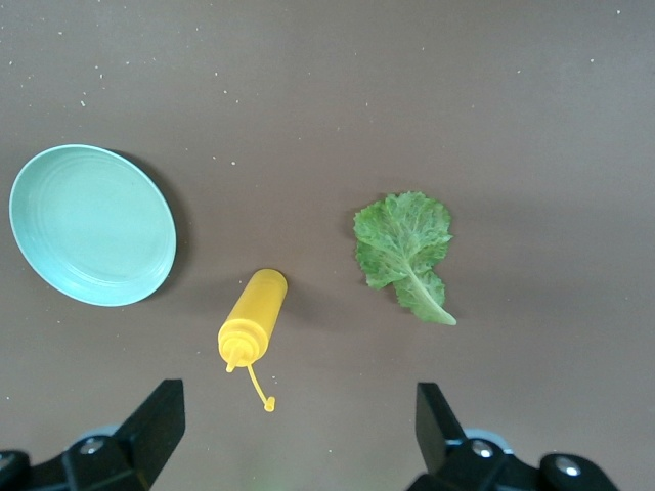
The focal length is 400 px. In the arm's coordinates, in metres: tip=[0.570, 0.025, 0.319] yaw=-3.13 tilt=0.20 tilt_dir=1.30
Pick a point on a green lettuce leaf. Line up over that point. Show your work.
Green lettuce leaf: pixel (406, 251)
Where the gripper would land: (332, 216)
Error right in the image ~ 0.086 m
Error up in the image ~ -0.035 m
Image right, in the arm's axes = (cos(yaw), sin(yaw)) = (cos(-3.13), sin(-3.13)) = (-1.000, -0.012)
Image up, in the arm's axes = (-sin(yaw), cos(yaw)) = (0.012, -1.000)
Move = error right * image right + error up * image up = 0.086 * (-1.000, -0.012) + (-0.035) * (0.012, -1.000) = (-0.086, 0.034) m
New position = tip + move = (0.570, 0.025) + (-0.086, 0.034) = (0.484, 0.059) m
Length of the move = sqrt((-0.086)**2 + 0.034**2) = 0.092 m
Lined up before moving (within 0.02 m)? 0.092 >= 0.02, so no
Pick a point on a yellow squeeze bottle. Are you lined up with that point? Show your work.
Yellow squeeze bottle: pixel (254, 325)
Where the gripper would land: (332, 216)
Error right in the image ~ -0.069 m
Error up in the image ~ -0.073 m
Image right, in the arm's axes = (cos(yaw), sin(yaw)) = (cos(-3.13), sin(-3.13)) = (-1.000, -0.012)
Image up, in the arm's axes = (-sin(yaw), cos(yaw)) = (0.012, -1.000)
Move = error right * image right + error up * image up = -0.069 * (-1.000, -0.012) + (-0.073) * (0.012, -1.000) = (0.068, 0.074) m
New position = tip + move = (0.570, 0.025) + (0.068, 0.074) = (0.638, 0.099) m
Length of the move = sqrt(0.068**2 + 0.074**2) = 0.100 m
Lined up (within 0.02 m)? 0.100 >= 0.02, so no
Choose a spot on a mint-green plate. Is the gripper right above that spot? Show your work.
Mint-green plate: pixel (92, 226)
Where the gripper would land: (332, 216)
Error right in the image ~ -0.296 m
Error up in the image ~ -0.013 m
Image right, in the arm's axes = (cos(yaw), sin(yaw)) = (cos(-3.13), sin(-3.13)) = (-1.000, -0.012)
Image up, in the arm's axes = (-sin(yaw), cos(yaw)) = (0.012, -1.000)
Move = error right * image right + error up * image up = -0.296 * (-1.000, -0.012) + (-0.013) * (0.012, -1.000) = (0.296, 0.017) m
New position = tip + move = (0.570, 0.025) + (0.296, 0.017) = (0.866, 0.042) m
Length of the move = sqrt(0.296**2 + 0.017**2) = 0.296 m
Lined up (within 0.02 m)? 0.296 >= 0.02, so no
